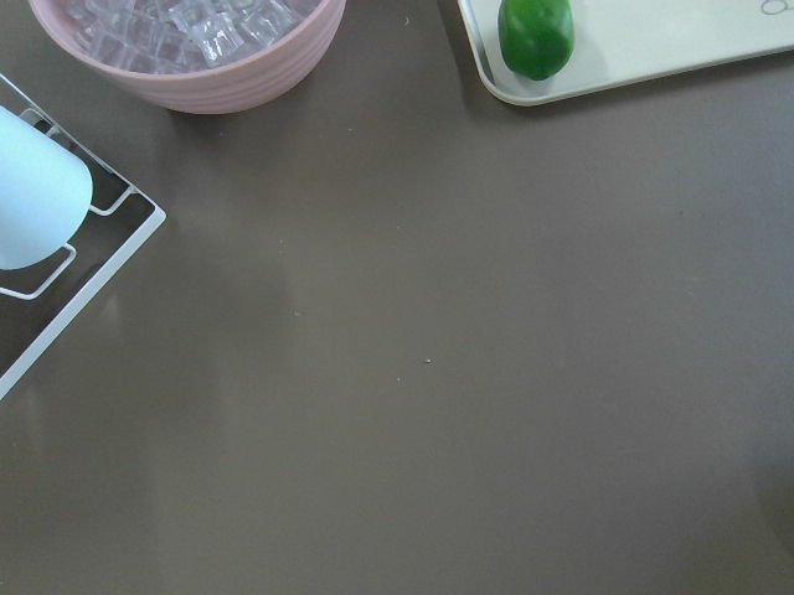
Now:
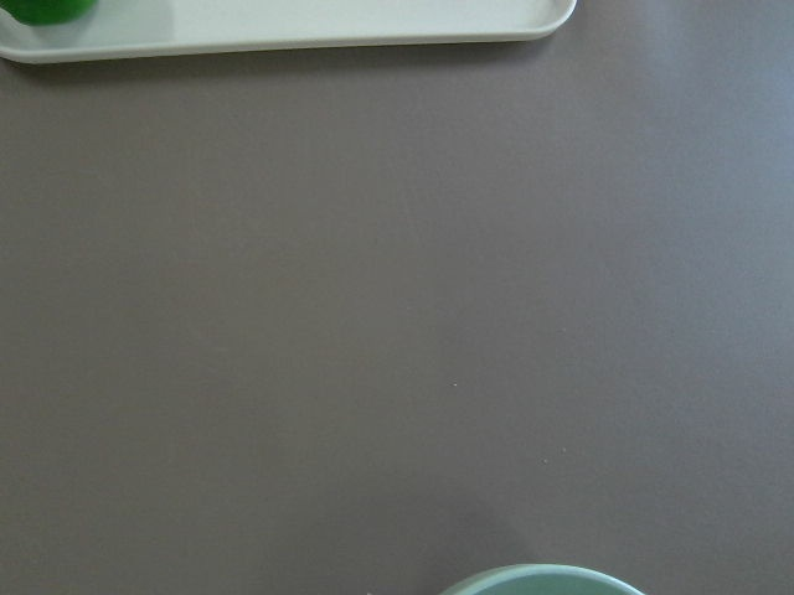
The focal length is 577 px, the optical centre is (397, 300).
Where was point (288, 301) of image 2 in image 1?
[725, 242]
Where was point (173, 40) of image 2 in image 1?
[609, 77]
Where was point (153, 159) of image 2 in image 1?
[614, 158]
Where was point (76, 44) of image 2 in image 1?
[550, 90]
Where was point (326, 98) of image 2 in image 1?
[718, 101]
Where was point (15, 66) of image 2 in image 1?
[516, 109]
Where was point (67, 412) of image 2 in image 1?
[602, 323]
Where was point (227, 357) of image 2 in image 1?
[694, 282]
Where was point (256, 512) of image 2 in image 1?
[737, 381]
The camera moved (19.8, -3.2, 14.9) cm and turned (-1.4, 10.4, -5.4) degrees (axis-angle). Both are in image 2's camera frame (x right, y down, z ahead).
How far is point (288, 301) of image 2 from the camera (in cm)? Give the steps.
Match in image 1: (725, 242)
Lens distortion: small
With the camera's turn undone = (725, 242) rotated by (1.4, -10.4, 5.4) degrees = (603, 257)
Parallax in x = 603 - 288 = 315 px
Pixels from centre = 603 - 397 = 206 px
Depth = (focal length · move right - pixels from centre · move ahead) / parallax = (577 · 19.8 - 206 · 14.9) / 315 = (11424.6 - 3069.4) / 315 = 8355.2 / 315 = 26.5 cm
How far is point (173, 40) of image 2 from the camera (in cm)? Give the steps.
Match in image 1: (609, 77)
Lens distortion: small
With the camera's turn undone = (609, 77) rotated by (1.4, -10.4, 5.4) degrees = (517, 88)
Parallax in x = 517 - 173 = 344 px
Pixels from centre = 517 - 397 = 120 px
Depth = (focal length · move right - pixels from centre · move ahead) / parallax = (577 · 19.8 - 120 · 14.9) / 344 = (11424.6 - 1788) / 344 = 9636.6 / 344 = 28.0 cm
